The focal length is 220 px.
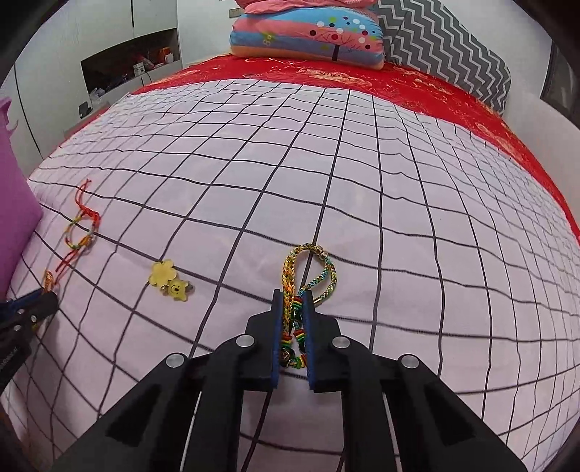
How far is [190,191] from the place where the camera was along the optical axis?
0.17 meters

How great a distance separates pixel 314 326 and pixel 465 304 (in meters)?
0.12

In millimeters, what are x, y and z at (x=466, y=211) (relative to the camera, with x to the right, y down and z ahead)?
(177, -37, 172)

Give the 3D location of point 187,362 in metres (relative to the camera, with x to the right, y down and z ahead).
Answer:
(-0.035, 0.039, 0.062)

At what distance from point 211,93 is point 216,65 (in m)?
0.52

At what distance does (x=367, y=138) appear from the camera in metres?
0.24

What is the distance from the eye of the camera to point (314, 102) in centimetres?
29.9

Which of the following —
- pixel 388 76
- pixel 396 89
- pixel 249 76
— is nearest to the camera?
pixel 249 76

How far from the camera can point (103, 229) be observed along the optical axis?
0.458 feet

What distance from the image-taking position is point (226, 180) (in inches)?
6.86

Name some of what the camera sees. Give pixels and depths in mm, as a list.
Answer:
- yellow flower-and-bear charm (168,279): 122 mm
- red sheet (398,86): 513 mm

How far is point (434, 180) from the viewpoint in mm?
197

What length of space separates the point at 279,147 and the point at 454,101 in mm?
921

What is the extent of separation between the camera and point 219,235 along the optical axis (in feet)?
0.47

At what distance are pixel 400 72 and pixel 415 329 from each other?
1.26 m

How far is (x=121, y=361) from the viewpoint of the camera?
90 millimetres

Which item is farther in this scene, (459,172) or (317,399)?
(459,172)

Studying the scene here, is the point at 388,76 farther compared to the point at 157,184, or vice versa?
the point at 388,76
